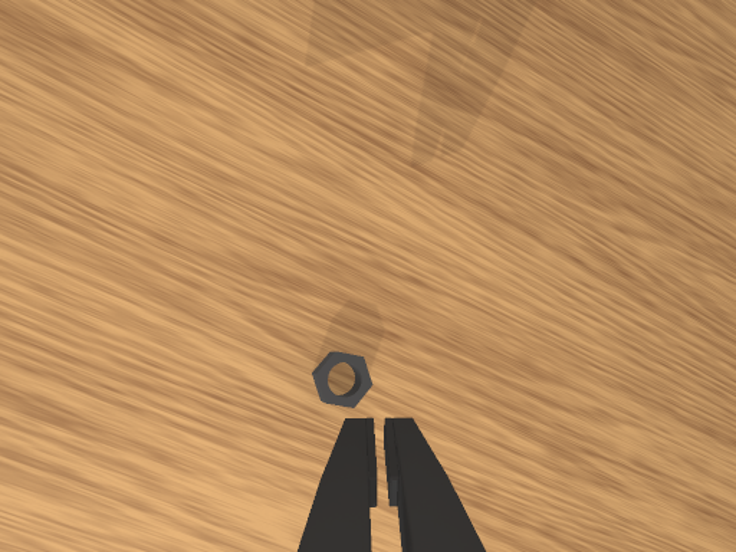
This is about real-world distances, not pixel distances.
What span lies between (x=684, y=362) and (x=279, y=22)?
24.4 centimetres

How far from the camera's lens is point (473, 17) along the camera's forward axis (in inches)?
9.36

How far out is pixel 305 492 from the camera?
0.186m

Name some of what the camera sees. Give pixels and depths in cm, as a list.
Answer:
- nut (358, 384): 19.0 cm

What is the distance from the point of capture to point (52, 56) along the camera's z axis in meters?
0.184

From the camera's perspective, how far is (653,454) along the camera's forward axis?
0.230 m

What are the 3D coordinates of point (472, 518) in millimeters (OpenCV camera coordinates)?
(42, 98, 203)

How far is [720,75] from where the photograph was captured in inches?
10.93

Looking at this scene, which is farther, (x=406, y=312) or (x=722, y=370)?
(x=722, y=370)

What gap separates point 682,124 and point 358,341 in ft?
0.690

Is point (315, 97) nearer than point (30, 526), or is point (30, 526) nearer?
point (30, 526)

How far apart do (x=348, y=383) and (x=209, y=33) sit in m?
0.150

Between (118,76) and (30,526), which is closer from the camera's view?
(30,526)

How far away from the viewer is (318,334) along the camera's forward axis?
196 mm

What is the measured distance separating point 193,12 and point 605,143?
0.198 metres

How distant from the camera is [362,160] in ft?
0.695

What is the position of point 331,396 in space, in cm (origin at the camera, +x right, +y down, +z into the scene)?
(-1.3, 4.4, 18.4)

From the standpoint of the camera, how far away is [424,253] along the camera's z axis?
213mm
